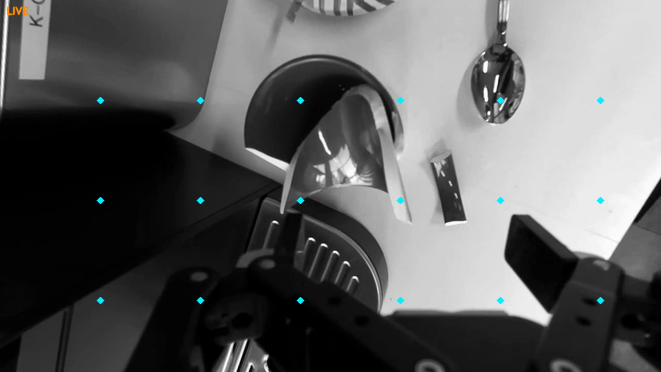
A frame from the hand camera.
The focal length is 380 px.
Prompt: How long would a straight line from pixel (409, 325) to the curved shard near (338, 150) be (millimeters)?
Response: Around 149 mm.

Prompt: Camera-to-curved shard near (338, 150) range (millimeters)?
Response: Around 227 mm.

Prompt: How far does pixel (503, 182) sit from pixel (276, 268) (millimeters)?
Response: Around 228 mm.

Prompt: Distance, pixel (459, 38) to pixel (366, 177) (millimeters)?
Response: Around 131 mm.

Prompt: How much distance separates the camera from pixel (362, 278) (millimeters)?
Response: Around 293 mm.

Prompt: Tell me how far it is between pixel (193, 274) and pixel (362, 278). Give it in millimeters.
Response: Around 203 mm.

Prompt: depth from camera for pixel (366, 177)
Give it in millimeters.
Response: Around 231 mm.

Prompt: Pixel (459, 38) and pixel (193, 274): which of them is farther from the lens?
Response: Pixel (459, 38).

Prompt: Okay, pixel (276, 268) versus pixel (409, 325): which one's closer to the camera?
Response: Pixel (409, 325).

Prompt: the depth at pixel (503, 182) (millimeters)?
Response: Around 286 mm.

